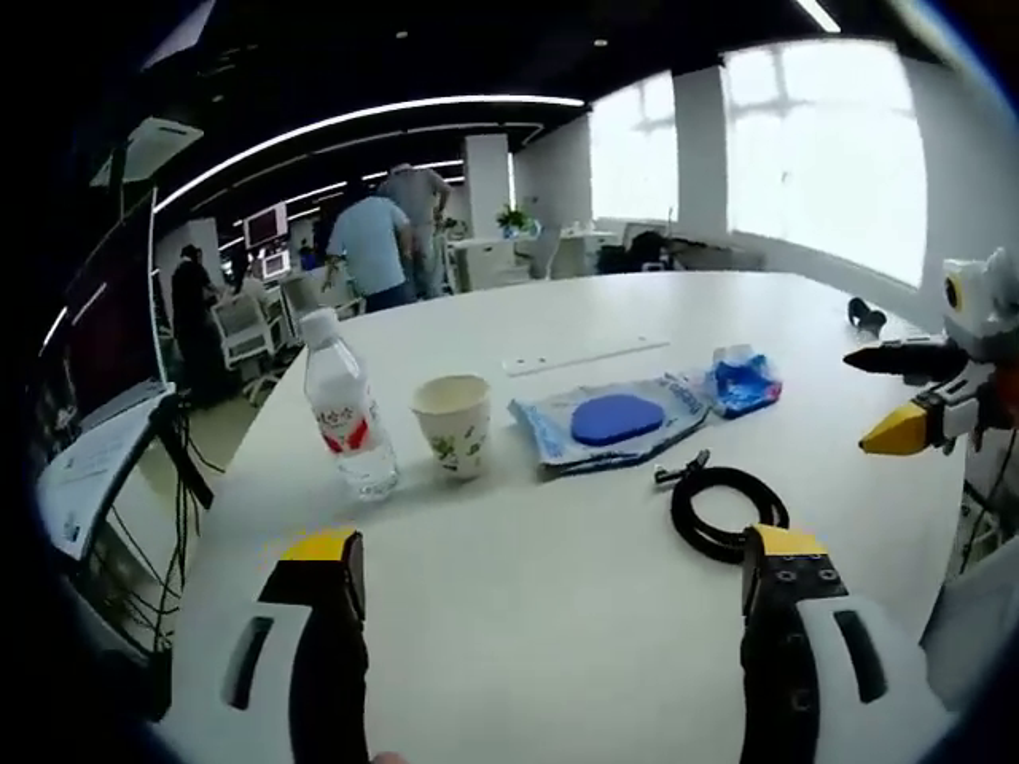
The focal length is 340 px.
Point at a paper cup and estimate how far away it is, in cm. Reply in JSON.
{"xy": [451, 433], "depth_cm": 27.3}
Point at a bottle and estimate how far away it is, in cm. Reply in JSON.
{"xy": [344, 409], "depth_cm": 23.0}
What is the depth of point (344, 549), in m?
0.083
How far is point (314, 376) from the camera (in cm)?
21.7
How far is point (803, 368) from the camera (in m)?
0.471
